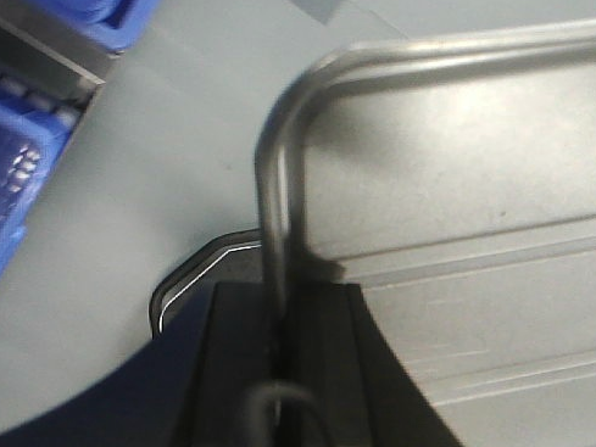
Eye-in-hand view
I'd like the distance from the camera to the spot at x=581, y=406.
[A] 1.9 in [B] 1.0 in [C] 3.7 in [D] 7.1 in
D
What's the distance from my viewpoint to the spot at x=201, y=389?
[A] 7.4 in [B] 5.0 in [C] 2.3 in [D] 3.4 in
D
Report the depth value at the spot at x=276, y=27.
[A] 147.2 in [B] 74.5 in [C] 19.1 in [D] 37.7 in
D
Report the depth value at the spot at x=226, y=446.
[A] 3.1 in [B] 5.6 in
A
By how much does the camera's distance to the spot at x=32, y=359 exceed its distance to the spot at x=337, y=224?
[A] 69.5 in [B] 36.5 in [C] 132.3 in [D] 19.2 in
B
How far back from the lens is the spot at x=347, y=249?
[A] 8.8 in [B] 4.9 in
B
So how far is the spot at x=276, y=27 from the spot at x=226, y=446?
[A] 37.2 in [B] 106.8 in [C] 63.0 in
A
